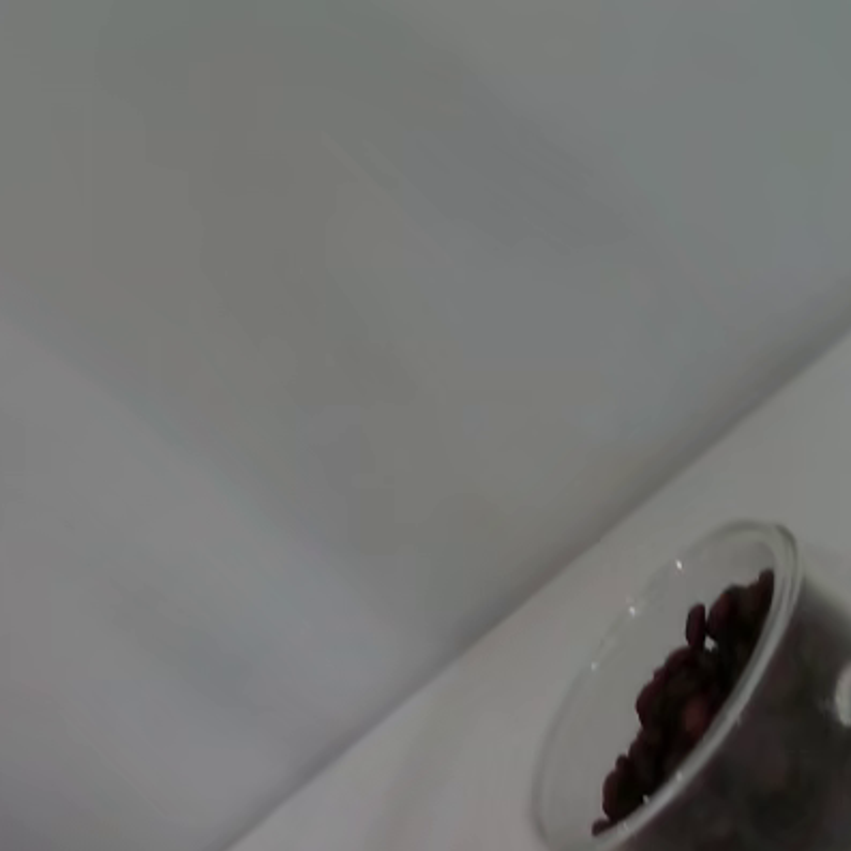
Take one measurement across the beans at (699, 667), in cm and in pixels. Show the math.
True size ~ 6.5 cm
Edges: (600, 832), (753, 578)
Size in pixels = sqrt((753 - 600)**2 + (832 - 578)**2) = 297 px
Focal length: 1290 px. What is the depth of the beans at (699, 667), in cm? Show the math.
Distance = focal length * true size / size in pixels = 1290 * 6.5 / 297 = 28.2 cm
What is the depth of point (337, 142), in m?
0.543
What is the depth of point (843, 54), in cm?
47.8
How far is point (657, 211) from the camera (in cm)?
53.0
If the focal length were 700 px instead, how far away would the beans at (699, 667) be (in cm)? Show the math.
Distance = focal length * true size / size in pixels = 700 * 6.5 / 297 = 15.3 cm
